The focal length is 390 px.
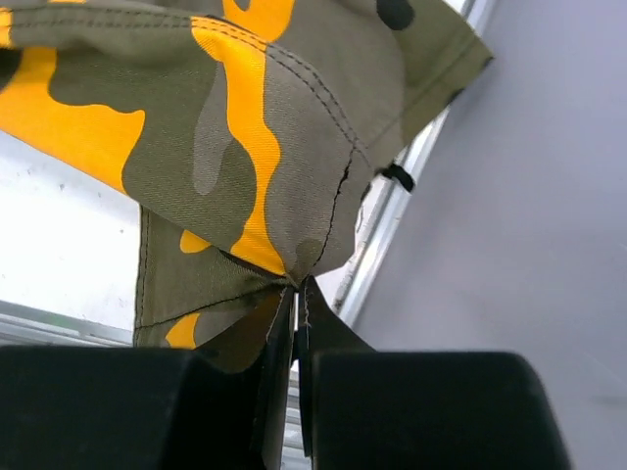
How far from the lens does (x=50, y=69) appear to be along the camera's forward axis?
156 millimetres

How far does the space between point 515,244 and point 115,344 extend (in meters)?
0.319

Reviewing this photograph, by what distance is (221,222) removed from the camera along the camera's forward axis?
0.435ft

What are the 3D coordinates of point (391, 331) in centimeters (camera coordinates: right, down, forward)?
(6.7, 7.8, 33.2)

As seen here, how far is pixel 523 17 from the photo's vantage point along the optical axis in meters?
0.271

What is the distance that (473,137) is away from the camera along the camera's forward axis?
0.291 m

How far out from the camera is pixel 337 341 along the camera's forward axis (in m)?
0.082

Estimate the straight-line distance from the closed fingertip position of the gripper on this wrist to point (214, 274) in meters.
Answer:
0.033

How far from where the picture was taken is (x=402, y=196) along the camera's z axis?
0.335m

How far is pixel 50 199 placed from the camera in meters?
0.278

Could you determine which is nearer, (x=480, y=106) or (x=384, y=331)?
(x=480, y=106)

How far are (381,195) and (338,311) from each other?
0.114 meters

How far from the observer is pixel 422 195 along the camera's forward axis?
32.8 cm

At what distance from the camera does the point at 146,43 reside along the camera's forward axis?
137 millimetres

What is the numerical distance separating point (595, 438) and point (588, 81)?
7.25 inches

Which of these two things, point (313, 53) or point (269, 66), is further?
point (313, 53)

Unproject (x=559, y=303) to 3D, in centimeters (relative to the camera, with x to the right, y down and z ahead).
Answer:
(12.6, 3.2, 19.4)

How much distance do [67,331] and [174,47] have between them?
27.5cm

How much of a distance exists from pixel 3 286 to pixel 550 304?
1.238 ft

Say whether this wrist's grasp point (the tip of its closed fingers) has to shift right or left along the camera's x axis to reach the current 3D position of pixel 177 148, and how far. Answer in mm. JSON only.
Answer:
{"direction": "left", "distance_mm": 44}

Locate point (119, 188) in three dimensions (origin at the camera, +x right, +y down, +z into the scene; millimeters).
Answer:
(-75, -20, 147)

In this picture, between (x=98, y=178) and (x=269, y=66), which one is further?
(x=98, y=178)

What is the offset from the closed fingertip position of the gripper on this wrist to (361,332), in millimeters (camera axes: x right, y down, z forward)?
(51, 70, 214)

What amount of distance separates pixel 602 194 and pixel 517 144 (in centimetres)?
7.5

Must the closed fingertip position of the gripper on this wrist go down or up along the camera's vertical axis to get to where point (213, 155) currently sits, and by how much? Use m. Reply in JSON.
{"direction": "up", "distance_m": 0.047}

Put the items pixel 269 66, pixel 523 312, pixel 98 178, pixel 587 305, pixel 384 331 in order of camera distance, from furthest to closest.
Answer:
pixel 384 331 → pixel 523 312 → pixel 587 305 → pixel 98 178 → pixel 269 66

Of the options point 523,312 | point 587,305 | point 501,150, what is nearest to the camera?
point 587,305
